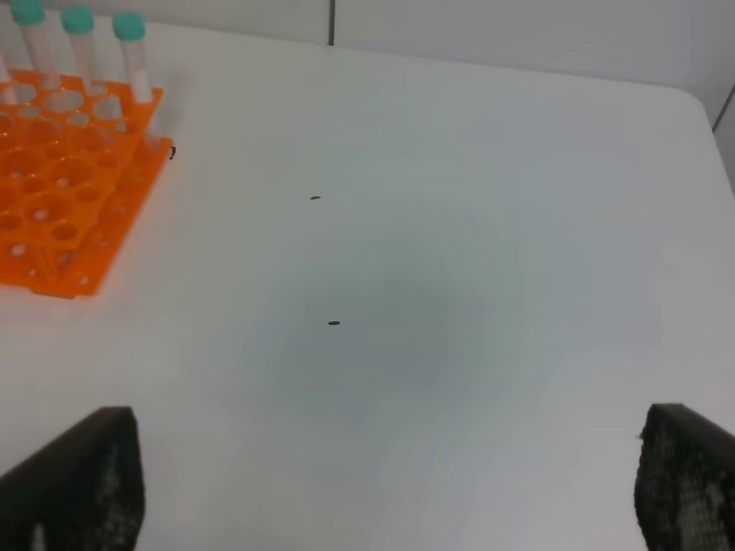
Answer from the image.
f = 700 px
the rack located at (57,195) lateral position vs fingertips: 19.1 centimetres to the left
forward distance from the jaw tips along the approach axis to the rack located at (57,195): 34.3 centimetres
